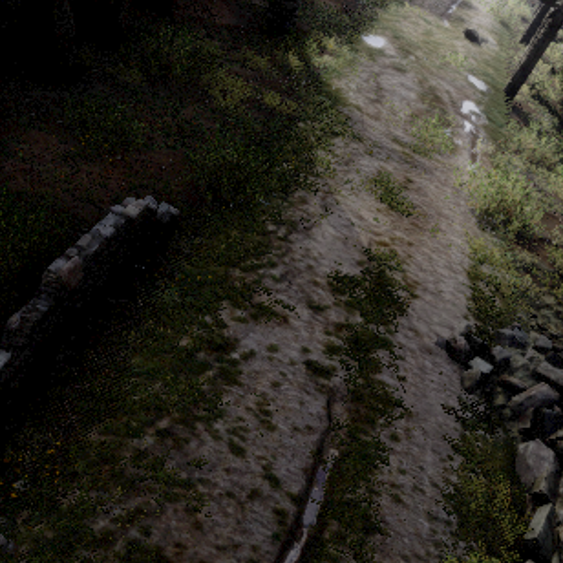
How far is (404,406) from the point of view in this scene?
6771 mm

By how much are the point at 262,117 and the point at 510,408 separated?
311 inches

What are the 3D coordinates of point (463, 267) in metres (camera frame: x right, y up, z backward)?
(3.09, 0.22, -9.74)

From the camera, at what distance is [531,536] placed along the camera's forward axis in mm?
5517

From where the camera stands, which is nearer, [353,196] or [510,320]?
[510,320]

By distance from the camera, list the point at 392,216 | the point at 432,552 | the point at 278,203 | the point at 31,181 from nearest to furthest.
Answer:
the point at 432,552
the point at 31,181
the point at 278,203
the point at 392,216

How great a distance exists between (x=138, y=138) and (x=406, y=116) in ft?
23.3

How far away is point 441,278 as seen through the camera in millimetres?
9272

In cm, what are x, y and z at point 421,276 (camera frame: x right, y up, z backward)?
(224, 5, -919)

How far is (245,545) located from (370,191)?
25.3ft

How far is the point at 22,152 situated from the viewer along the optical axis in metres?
9.11

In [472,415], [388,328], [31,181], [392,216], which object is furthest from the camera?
[392,216]

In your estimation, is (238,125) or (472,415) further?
(238,125)

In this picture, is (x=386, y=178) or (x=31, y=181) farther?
(x=386, y=178)

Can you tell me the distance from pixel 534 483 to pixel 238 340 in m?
3.88

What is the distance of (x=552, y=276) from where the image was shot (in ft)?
35.8

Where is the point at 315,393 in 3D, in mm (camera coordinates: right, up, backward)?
(405, -1298, -6603)

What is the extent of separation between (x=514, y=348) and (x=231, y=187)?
517cm

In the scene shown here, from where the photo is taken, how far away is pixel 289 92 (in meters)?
14.0

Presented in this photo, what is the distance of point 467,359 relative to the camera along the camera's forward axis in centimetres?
768

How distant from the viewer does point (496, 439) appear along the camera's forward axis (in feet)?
22.3

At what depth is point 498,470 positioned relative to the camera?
6389mm

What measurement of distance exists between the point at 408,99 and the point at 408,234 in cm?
671
